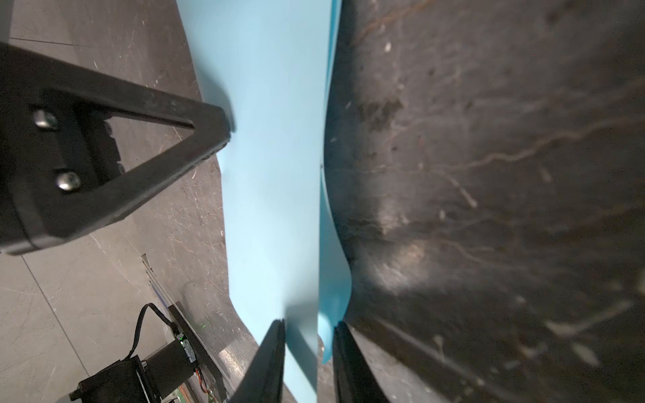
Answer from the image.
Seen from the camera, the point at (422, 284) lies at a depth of 2.8 inches.
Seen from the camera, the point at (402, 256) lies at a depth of 2.9 inches.
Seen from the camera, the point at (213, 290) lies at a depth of 9.0 inches.
